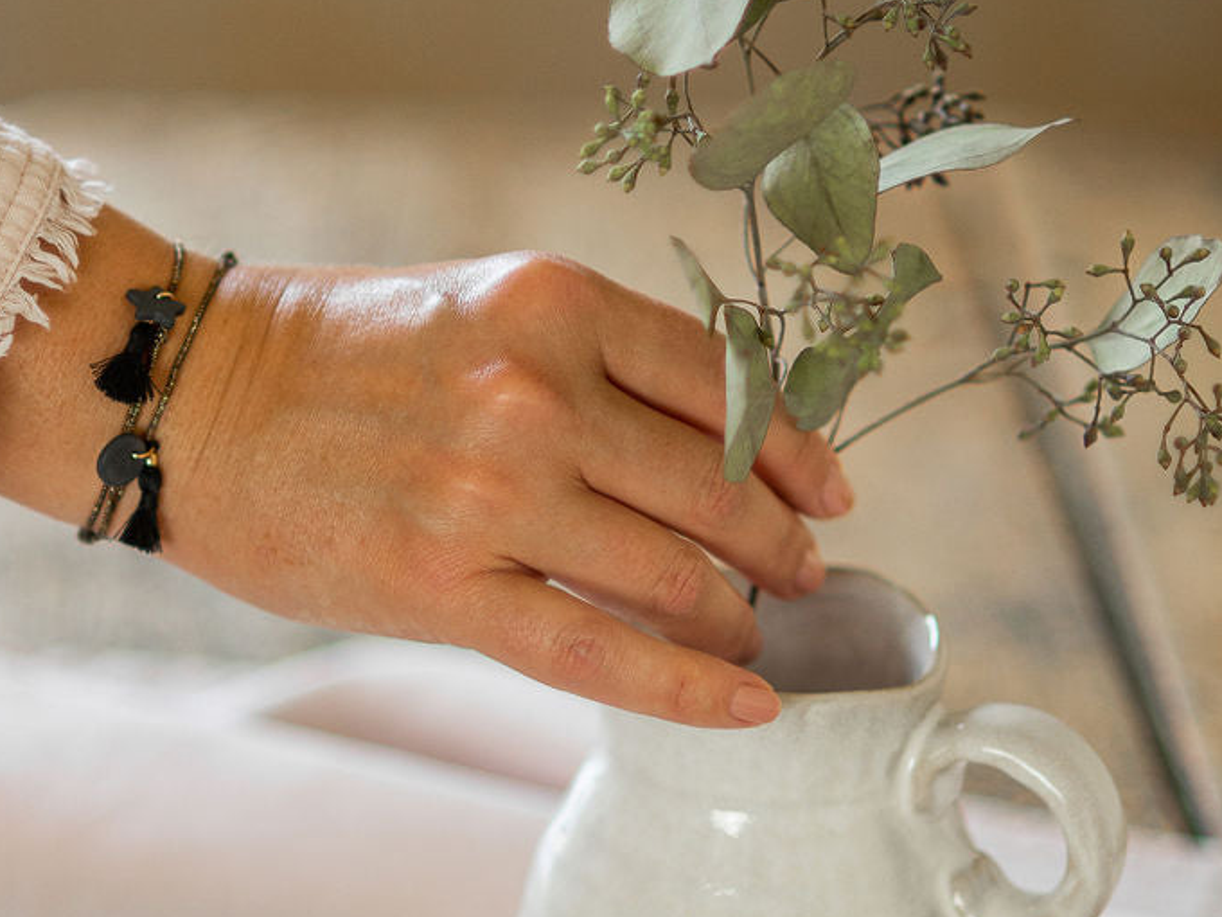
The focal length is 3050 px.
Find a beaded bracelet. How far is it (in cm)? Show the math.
Position in the image: (139, 430)
Edges: (117, 538), (180, 247)
Apparent size = √((180 − 117)² + (538 − 247)²) = 298 px
Actual size ≈ 6.3 cm
Depth = focal length × actual size ÷ apparent size = 3050 × 6.3 ÷ 298 = 64.5 cm
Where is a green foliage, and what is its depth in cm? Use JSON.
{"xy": [854, 150], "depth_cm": 55.1}
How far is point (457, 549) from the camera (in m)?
0.61
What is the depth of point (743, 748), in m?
0.59
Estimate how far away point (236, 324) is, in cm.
64.9
